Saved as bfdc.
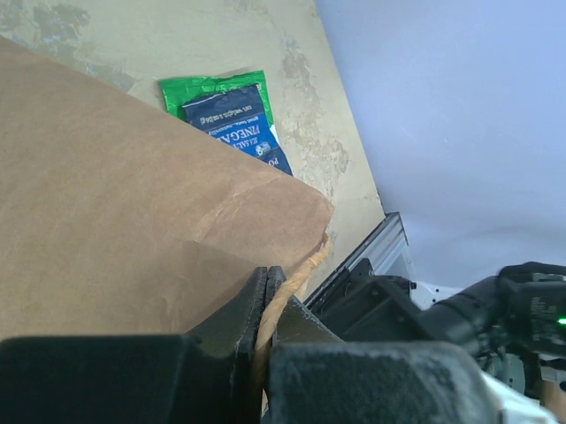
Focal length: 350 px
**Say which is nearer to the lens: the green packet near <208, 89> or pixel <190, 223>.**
Pixel <190, 223>.

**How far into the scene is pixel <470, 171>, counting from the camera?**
746 millimeters.

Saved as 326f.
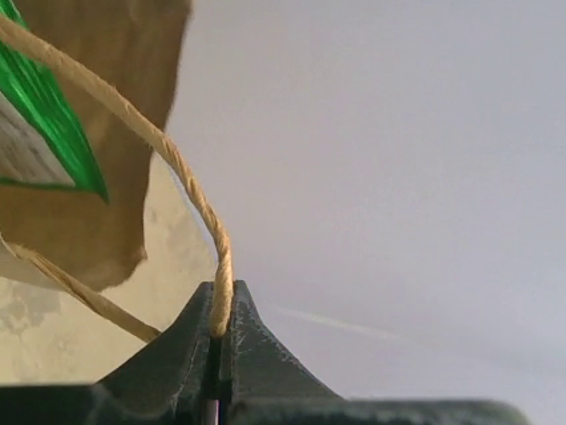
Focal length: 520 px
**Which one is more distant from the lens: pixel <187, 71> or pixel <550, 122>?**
Pixel <187, 71>.

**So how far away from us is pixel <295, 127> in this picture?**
656 millimeters.

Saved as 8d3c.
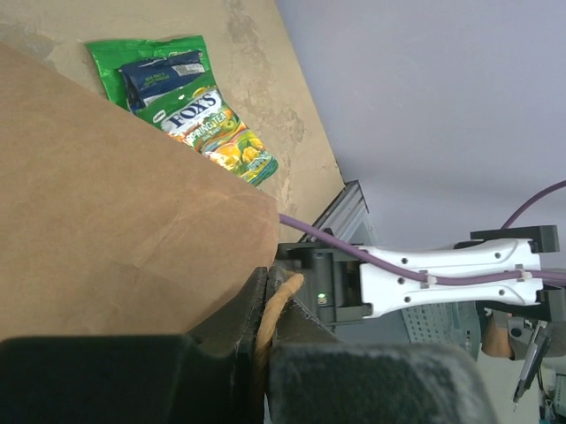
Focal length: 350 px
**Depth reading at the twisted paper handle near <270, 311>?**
93 millimeters.

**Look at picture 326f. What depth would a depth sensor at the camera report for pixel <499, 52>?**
489 millimeters.

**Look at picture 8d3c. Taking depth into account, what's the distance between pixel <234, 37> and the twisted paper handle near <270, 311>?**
632 millimeters.

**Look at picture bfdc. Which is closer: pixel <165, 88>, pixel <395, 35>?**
Pixel <165, 88>.

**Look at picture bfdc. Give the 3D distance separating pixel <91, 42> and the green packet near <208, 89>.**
157 millimeters.

